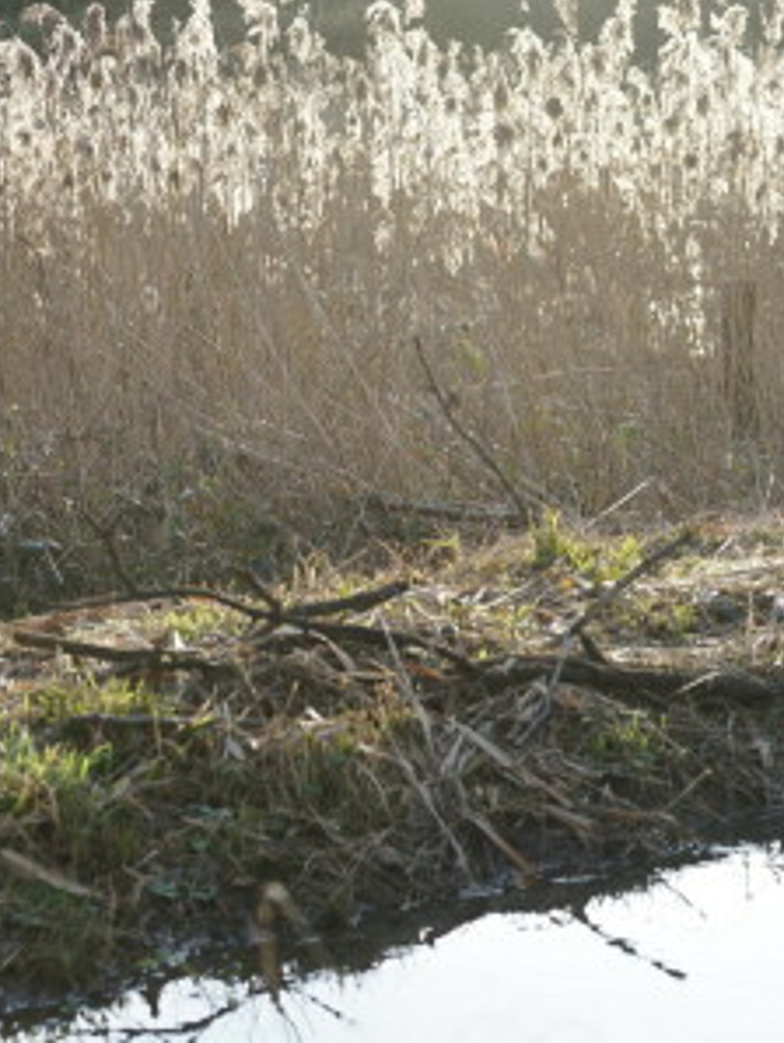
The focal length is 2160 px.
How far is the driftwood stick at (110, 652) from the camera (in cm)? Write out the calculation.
Endpoints: (12, 639), (233, 667)
True size ≈ 36.5 cm
Size in the image = sqrt((233 - 12)^2 + (667 - 639)^2) = 223 px
Depth = focal length * true size / size in the image = 2160 * 36.5 / 223 = 353.5 cm
